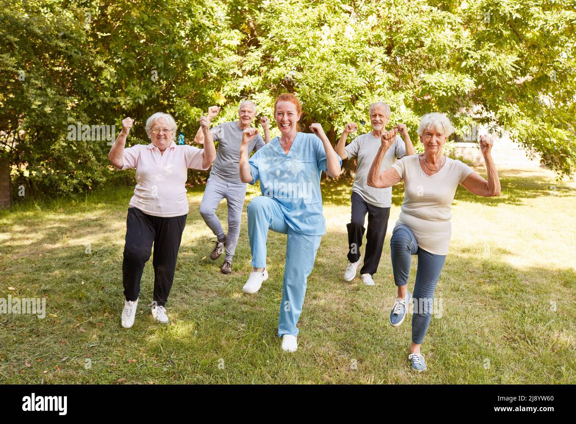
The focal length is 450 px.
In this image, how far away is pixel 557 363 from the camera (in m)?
4.11

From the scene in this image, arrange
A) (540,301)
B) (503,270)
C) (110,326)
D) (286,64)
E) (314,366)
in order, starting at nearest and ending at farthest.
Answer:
(314,366), (110,326), (540,301), (503,270), (286,64)

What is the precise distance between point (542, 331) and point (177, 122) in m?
11.6

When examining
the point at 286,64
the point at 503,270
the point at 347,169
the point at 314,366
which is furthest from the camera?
the point at 347,169

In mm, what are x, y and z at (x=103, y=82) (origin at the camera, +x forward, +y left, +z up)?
(11023, 4483, 3137)

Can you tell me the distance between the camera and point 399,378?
12.5 feet

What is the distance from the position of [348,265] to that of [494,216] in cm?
686

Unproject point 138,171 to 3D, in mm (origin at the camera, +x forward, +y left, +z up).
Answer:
(4395, 1444, 393)

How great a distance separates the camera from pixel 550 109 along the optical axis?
14.7m

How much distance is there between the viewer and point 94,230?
8.94 meters

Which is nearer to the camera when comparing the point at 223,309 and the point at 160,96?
the point at 223,309

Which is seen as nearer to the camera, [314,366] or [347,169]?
[314,366]

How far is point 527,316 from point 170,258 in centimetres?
403

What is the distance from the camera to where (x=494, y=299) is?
19.0 feet

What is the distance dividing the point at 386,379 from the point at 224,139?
12.7 ft

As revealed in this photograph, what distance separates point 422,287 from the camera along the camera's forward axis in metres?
3.77

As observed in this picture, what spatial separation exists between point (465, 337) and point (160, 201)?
333 cm

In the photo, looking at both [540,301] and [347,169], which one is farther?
[347,169]

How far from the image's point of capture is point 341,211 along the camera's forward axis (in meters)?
11.9

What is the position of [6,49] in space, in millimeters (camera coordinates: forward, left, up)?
(9641, 5982, 3459)

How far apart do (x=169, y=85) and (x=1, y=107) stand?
4.63m

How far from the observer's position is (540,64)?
14.1 metres

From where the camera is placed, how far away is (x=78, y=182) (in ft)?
37.7
